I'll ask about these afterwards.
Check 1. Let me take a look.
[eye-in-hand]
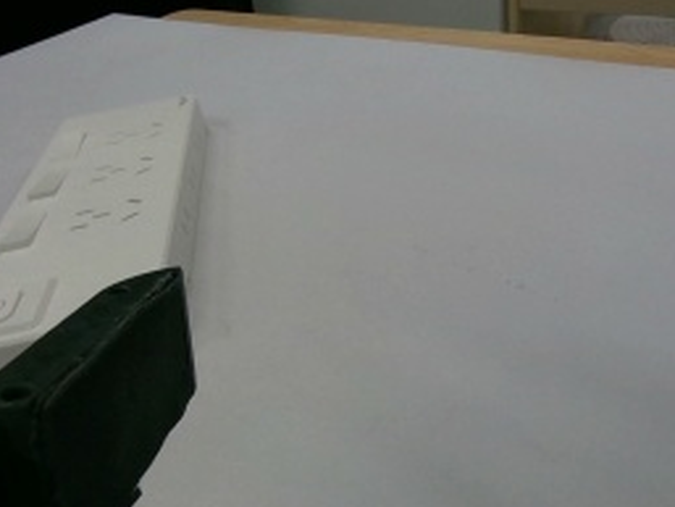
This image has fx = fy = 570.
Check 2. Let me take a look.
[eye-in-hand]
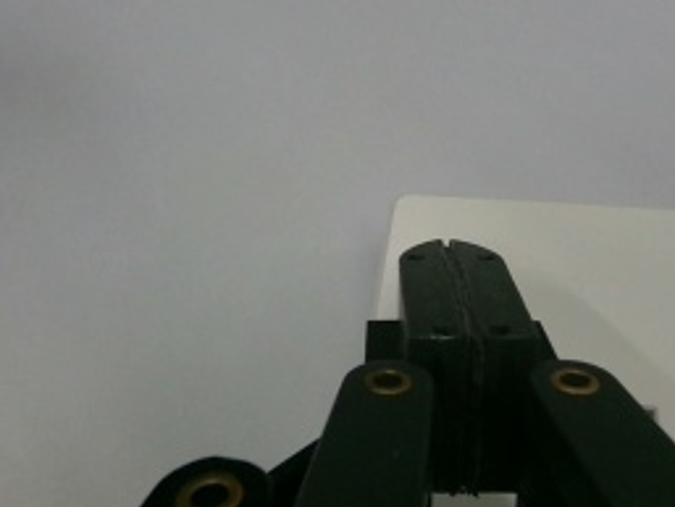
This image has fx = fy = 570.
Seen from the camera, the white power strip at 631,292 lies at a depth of 112 millimetres.
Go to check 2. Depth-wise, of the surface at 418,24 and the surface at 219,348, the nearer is the surface at 219,348.
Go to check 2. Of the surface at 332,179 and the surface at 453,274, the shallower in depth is the surface at 453,274.
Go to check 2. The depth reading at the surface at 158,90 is 209 millimetres.
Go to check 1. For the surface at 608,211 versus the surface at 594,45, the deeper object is the surface at 594,45.
